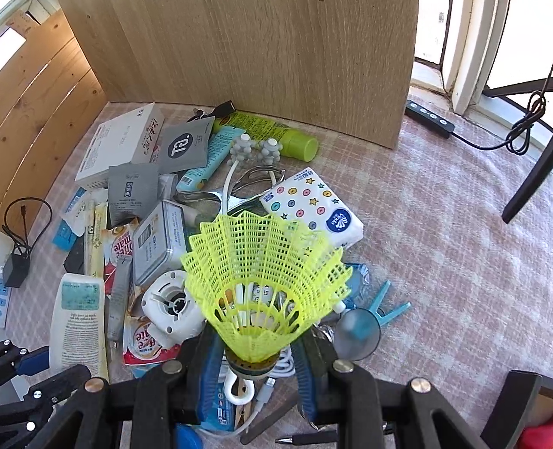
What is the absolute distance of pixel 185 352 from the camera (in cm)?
8.3

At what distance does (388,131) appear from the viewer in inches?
9.64

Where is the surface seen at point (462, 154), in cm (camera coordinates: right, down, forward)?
(21.4, -8.5, 24.1)

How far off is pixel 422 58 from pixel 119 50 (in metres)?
0.46

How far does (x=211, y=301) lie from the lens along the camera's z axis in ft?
0.33

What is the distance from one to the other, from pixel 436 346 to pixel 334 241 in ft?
0.44

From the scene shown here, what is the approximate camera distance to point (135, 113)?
1.098ft

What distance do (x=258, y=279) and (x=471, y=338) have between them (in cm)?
20.9

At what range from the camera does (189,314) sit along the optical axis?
191 mm

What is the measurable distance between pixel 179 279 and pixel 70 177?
1.239 feet

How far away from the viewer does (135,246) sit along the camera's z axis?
0.828 ft

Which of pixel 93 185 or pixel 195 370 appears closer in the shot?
pixel 195 370

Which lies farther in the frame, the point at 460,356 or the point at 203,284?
the point at 460,356

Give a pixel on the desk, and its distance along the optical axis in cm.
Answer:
[449,270], 20.3 cm

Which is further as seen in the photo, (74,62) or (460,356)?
(74,62)

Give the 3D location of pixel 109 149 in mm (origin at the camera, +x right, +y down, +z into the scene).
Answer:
(-232, -113, 309)

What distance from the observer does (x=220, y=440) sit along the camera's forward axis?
0.597 feet

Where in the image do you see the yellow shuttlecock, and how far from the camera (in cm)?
[263, 280], 11.7 cm

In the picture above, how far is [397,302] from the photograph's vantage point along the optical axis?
8.05 inches
